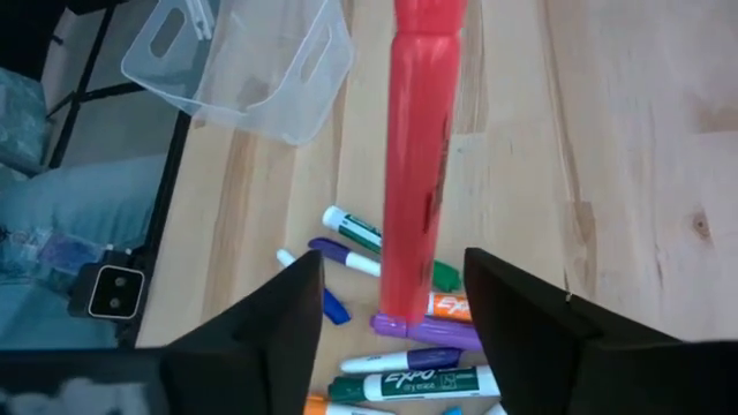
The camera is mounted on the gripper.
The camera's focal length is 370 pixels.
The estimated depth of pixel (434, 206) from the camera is 10 cm.
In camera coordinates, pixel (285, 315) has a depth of 7 cm.
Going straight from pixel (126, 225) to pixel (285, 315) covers 68 cm.
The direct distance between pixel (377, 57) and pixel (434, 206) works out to 30 cm.
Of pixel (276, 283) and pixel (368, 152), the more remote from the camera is pixel (368, 152).
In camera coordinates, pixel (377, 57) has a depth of 37 cm.
